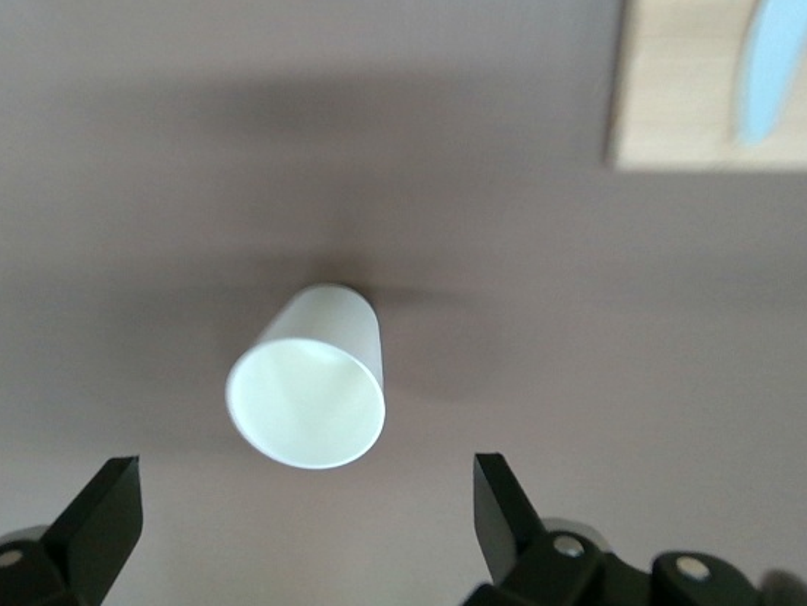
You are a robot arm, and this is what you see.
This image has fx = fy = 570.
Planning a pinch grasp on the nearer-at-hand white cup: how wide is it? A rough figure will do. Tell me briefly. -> From the image, the width of the nearer-at-hand white cup is estimated at 3 inches.
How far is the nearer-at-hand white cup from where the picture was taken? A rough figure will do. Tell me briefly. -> The nearer-at-hand white cup lies at roughly 12 inches from the camera.
